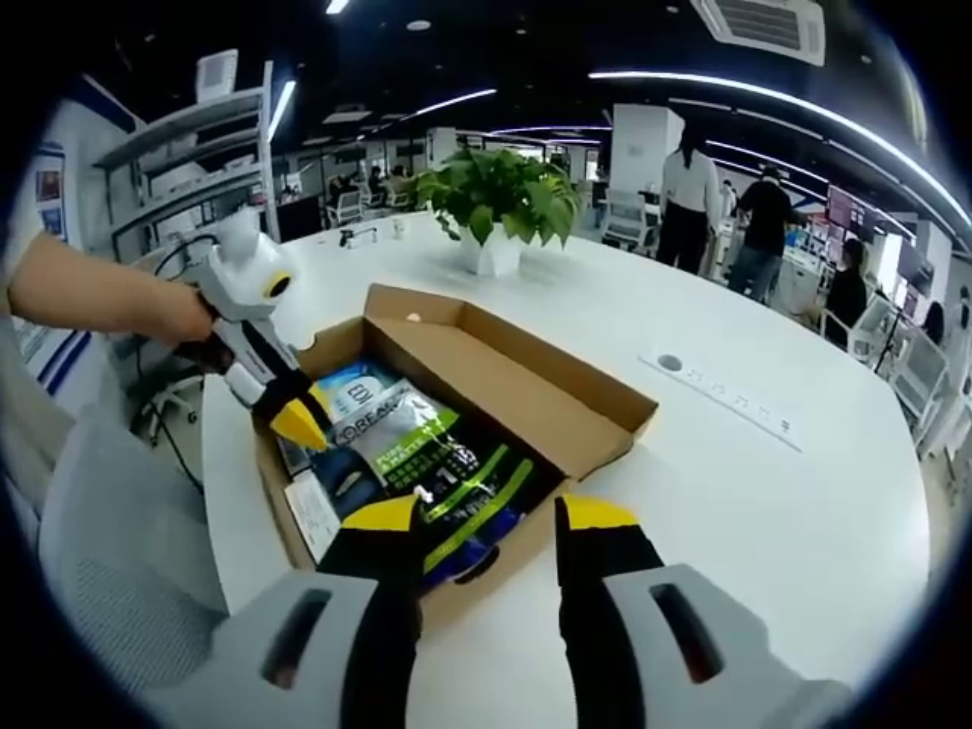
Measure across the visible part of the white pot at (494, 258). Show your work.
Real size: about 14.3 cm
Opposite edges: (460, 249), (521, 249)
Apparent size = 521 - 460 = 61 px
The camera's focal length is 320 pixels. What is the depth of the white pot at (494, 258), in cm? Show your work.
Distance = focal length * real size / apparent size = 320 * 14.3 / 61 = 75.0 cm
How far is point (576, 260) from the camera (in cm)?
84.9
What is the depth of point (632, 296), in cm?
63.6
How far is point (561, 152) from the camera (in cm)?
518.9
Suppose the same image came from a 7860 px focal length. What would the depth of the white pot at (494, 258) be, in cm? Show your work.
Distance = focal length * real size / apparent size = 7860 * 14.3 / 61 = 1842.6 cm
